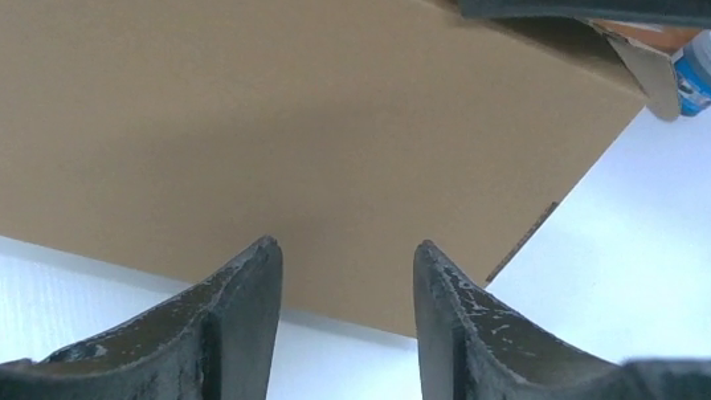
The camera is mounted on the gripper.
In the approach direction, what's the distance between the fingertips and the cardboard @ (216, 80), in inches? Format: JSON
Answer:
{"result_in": 2.7}
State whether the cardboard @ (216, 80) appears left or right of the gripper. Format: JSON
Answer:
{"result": "left"}
